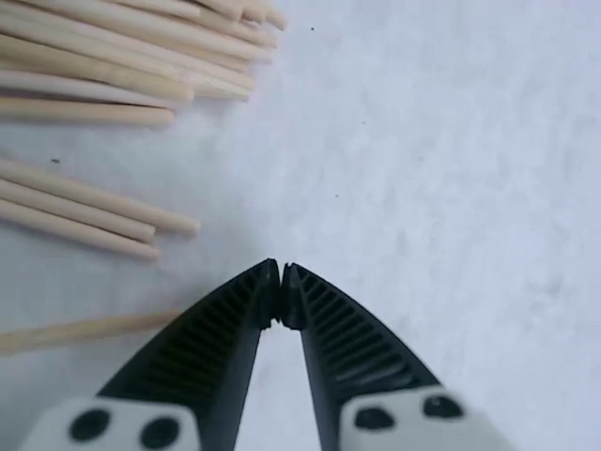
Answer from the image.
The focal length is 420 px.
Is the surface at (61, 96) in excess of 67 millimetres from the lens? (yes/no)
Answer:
Yes
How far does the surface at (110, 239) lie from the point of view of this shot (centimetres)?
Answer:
It's 13.9 centimetres away.
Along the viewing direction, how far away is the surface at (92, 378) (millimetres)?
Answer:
Around 139 millimetres.
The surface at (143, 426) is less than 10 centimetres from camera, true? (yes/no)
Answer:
Yes
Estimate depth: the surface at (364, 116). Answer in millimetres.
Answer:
Somewhere near 174 millimetres.
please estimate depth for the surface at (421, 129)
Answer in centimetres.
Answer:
It's 18.1 centimetres away.
